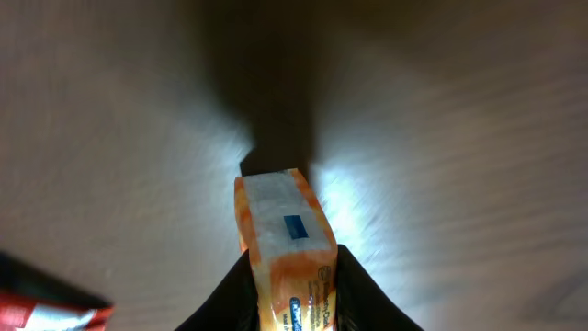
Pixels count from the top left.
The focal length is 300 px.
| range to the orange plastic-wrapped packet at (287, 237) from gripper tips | 0.9 inches |
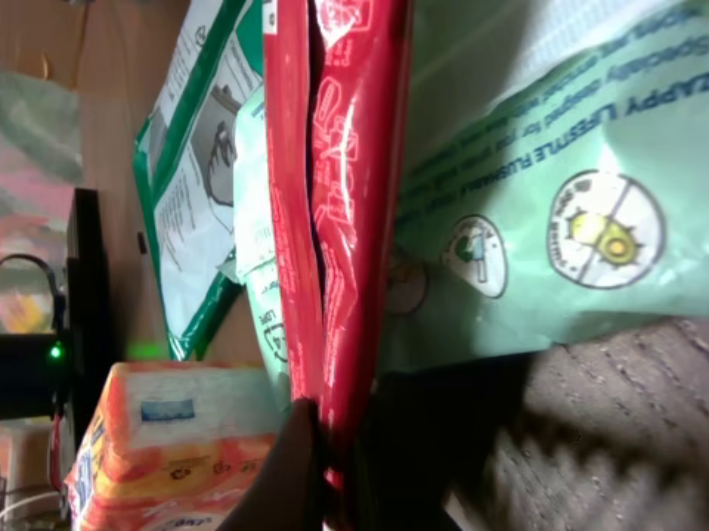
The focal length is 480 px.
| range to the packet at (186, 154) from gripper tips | 5.2 inches |
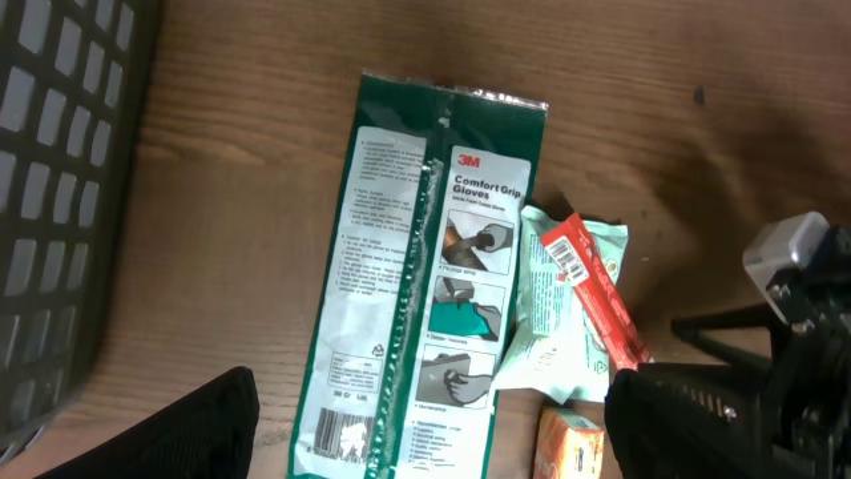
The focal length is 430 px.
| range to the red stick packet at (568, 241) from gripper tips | 8.4 inches |
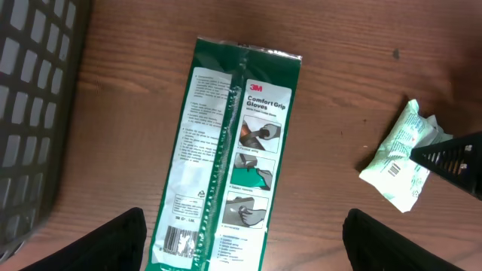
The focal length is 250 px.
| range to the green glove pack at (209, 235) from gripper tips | 8.2 inches |
